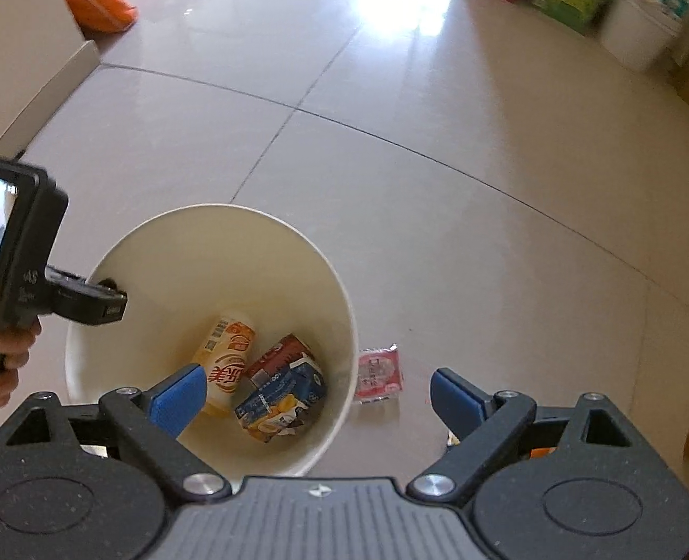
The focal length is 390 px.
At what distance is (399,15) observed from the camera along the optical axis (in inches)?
31.97

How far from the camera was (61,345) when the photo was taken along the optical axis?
0.49m

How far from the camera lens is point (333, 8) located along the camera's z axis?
80.5cm

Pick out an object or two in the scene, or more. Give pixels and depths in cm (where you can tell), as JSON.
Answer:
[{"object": "red can", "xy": [277, 353]}, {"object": "pink wrapper", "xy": [378, 375], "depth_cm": 51.4}, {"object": "blue juice carton", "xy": [280, 393]}, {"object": "yellow cup", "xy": [225, 356]}, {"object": "cream waste bin", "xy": [227, 208]}, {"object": "orange bag", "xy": [91, 0], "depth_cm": 61.1}]

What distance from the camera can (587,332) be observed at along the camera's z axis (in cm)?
56.3

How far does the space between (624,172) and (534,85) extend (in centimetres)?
29.3

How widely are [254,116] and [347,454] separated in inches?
23.12

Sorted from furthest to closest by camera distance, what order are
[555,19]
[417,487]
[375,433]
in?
1. [555,19]
2. [375,433]
3. [417,487]

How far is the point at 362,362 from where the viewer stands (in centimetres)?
51.9

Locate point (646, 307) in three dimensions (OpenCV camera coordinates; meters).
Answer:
(0.590, 0.055, 0.590)

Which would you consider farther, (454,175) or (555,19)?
(555,19)

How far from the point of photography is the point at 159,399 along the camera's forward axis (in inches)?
3.67

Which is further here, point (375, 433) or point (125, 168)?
point (125, 168)

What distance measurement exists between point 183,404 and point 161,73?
0.84 m

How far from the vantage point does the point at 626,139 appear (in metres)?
0.75

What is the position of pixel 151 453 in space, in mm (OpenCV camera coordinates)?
(-35, 33, 61)

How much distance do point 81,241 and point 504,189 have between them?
74.8 centimetres

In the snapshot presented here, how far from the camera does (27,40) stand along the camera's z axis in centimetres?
48.4
